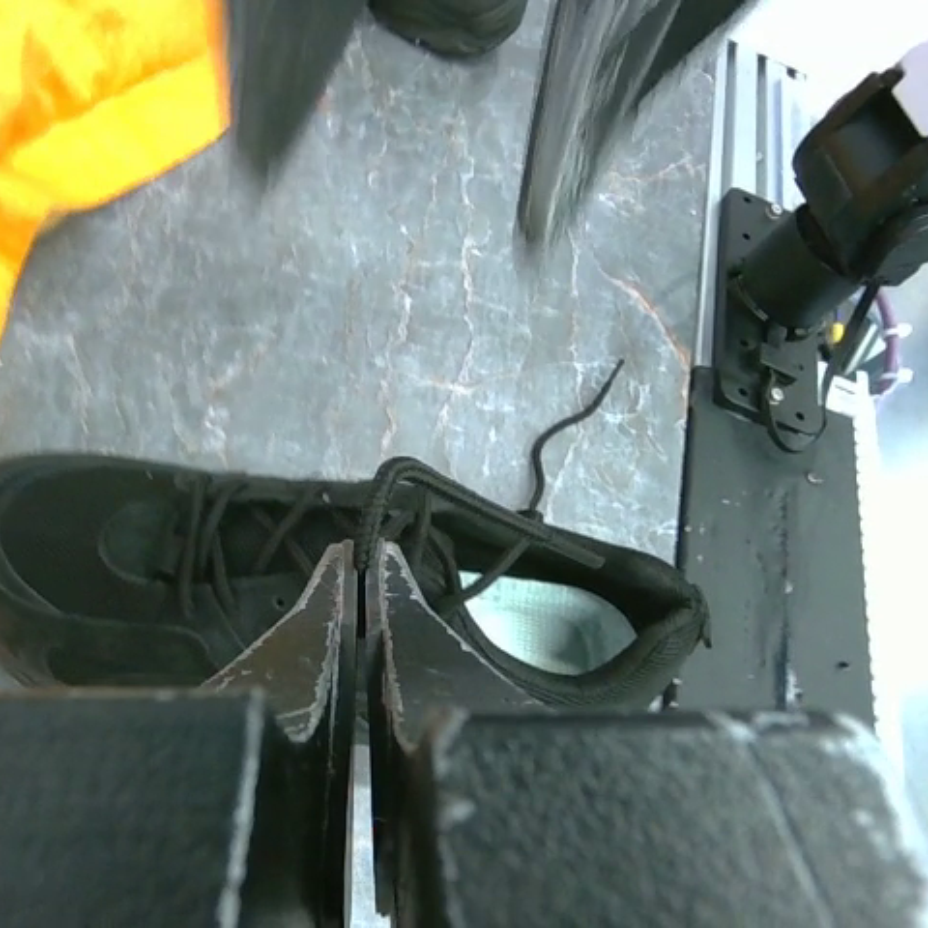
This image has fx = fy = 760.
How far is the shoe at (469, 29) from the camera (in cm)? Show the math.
True size ≈ 9.5 cm
Edge pixels: (385, 29), (517, 29)
Apparent size = 517 - 385 = 132 px
Depth = focal length × true size / apparent size = 760 × 9.5 / 132 = 54.7 cm
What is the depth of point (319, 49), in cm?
17.4
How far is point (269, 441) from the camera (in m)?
0.368
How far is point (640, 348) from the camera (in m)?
0.465
